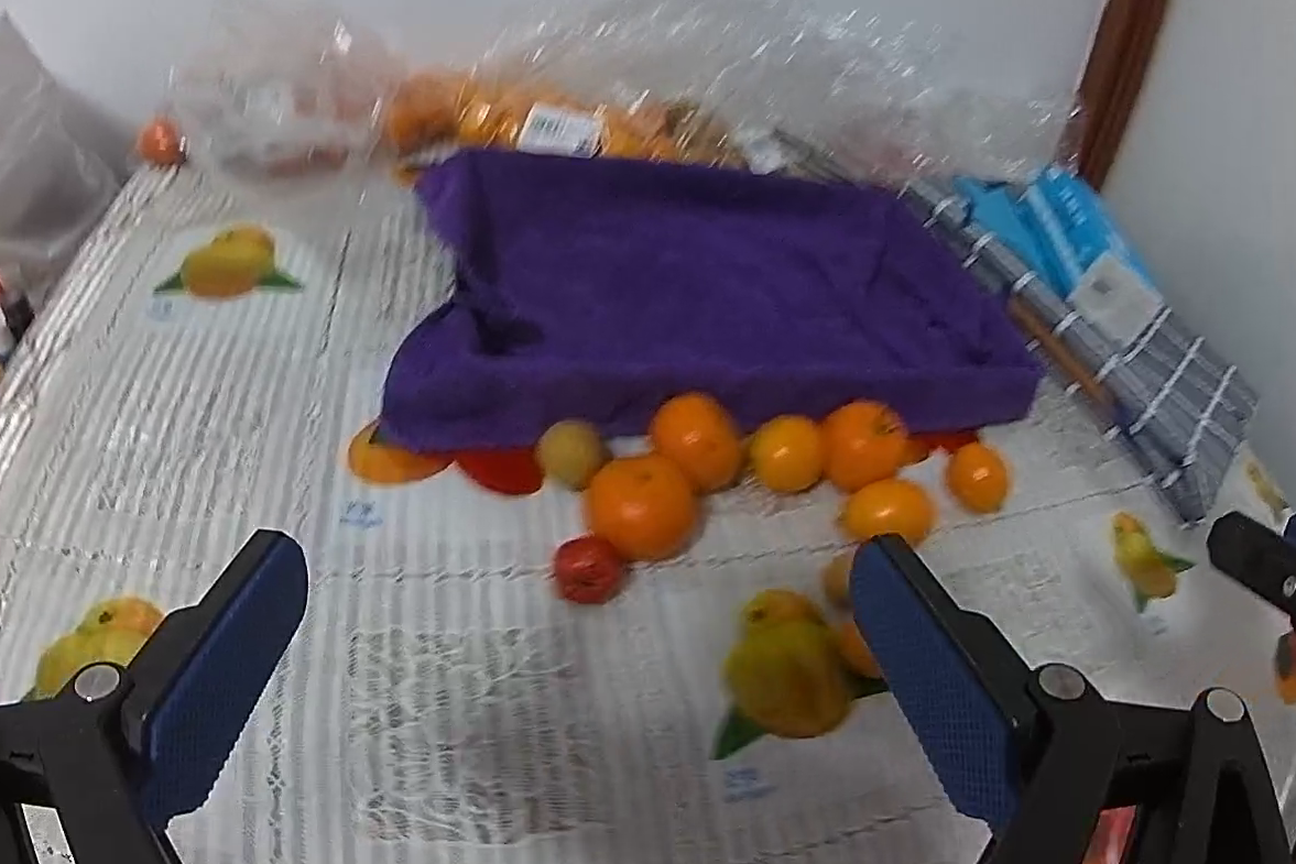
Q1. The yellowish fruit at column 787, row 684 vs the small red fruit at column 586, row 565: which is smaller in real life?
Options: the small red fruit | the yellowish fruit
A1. the small red fruit

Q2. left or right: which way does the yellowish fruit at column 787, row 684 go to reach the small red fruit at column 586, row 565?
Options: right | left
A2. left

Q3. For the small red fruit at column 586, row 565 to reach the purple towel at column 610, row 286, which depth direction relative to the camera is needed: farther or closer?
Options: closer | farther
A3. farther

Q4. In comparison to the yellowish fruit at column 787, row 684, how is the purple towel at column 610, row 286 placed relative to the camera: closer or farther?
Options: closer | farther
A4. farther

